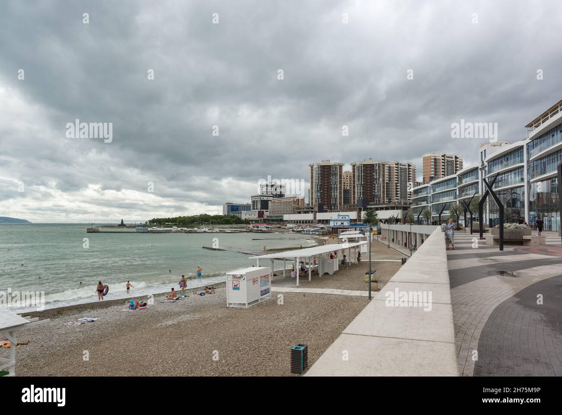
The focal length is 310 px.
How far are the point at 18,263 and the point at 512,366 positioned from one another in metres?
62.1

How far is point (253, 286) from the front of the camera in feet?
56.7

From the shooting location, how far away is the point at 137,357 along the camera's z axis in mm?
10945

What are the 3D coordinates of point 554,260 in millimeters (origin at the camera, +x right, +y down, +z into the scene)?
(12752, 2486, 14336)

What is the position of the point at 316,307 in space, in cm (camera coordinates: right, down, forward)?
(178, 500, 1539)

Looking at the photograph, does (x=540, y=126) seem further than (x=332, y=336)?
Yes

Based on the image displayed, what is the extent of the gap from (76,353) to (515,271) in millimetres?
17489

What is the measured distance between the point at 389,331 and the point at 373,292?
14842 millimetres

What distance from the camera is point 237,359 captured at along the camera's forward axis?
9680 millimetres

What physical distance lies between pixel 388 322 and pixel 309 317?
9.92 metres

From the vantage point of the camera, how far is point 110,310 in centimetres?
2012

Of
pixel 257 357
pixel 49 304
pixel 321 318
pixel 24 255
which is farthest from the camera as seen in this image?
pixel 24 255

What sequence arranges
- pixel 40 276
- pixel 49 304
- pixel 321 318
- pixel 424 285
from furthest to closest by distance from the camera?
pixel 40 276
pixel 49 304
pixel 321 318
pixel 424 285

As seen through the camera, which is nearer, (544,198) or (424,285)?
(424,285)

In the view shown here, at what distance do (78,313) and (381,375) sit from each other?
2248 centimetres

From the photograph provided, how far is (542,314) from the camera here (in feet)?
22.2

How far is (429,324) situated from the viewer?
4352 millimetres

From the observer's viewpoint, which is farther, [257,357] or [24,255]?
[24,255]

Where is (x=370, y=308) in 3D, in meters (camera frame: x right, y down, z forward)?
(1.49, 1.69, 5.12)

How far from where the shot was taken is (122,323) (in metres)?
16.5

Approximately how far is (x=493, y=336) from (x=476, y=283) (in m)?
4.77

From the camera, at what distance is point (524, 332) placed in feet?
19.3

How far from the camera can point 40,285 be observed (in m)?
30.9
